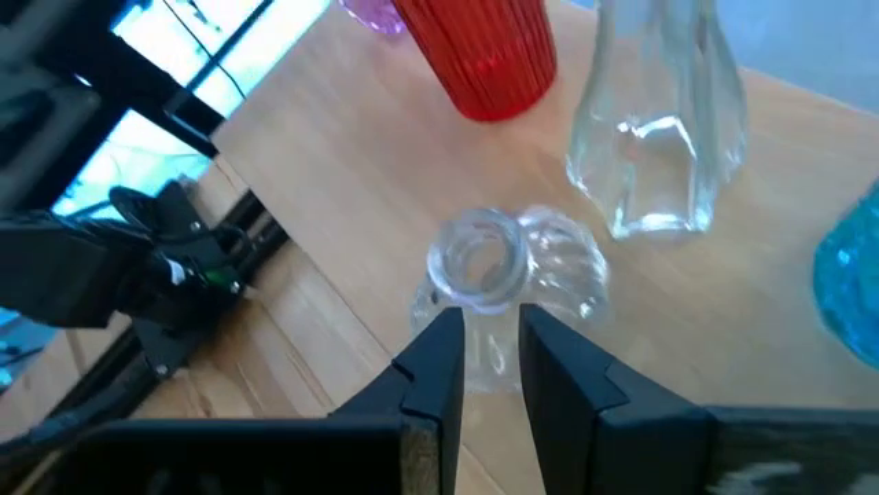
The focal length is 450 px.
In the camera picture, the vertical way to aim at the red vase at pixel (484, 39) is up.
In the gripper's frame, the blue vase at pixel (846, 256) sits relative to its pointing line, up or down, at 0.7 centimetres up.
